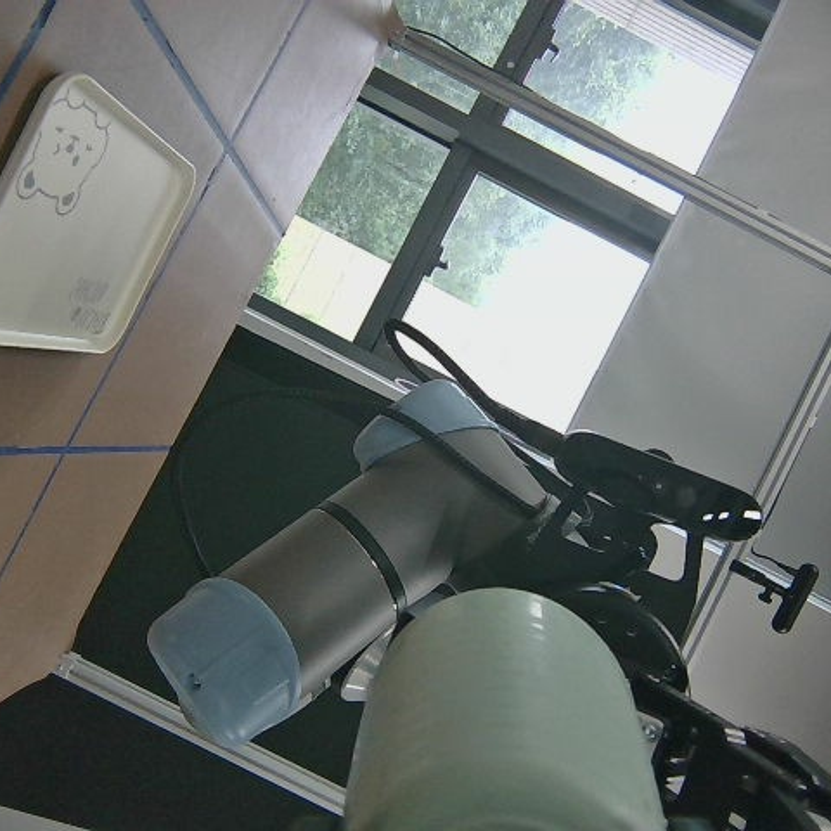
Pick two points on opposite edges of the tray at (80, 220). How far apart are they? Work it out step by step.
Real span ≈ 22.5 cm
Edge pixels: (17, 344), (132, 114)
Apparent span = √((132 - 17)² + (344 - 114)²) = 257 px
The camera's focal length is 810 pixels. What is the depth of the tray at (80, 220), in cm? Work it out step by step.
Depth = focal length · real span / apparent span = 810 · 22.5 / 257 = 70.9 cm
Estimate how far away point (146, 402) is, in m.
1.111
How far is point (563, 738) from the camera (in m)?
0.134
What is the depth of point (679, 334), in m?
2.484
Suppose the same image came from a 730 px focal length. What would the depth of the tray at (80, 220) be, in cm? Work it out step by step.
Depth = focal length · real span / apparent span = 730 · 22.5 / 257 = 63.9 cm
